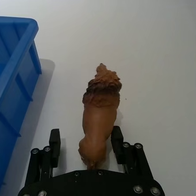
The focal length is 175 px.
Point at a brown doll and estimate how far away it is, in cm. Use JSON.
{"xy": [101, 110], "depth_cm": 14.5}
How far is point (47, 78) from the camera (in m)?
0.24
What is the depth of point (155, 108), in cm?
20.6
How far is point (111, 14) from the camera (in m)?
0.34
